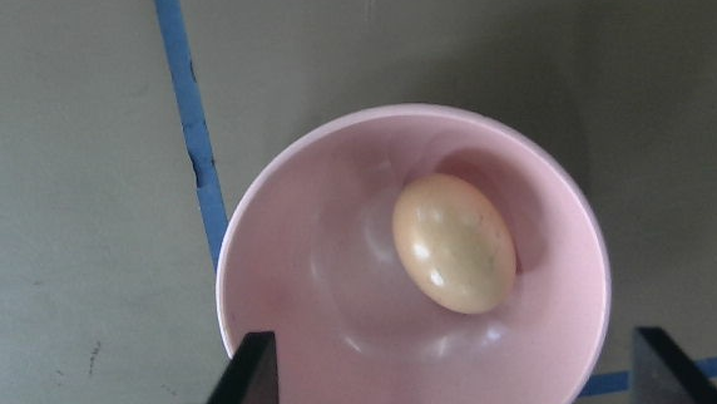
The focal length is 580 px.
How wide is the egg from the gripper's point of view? 4.1 cm
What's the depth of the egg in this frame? 21.2 cm
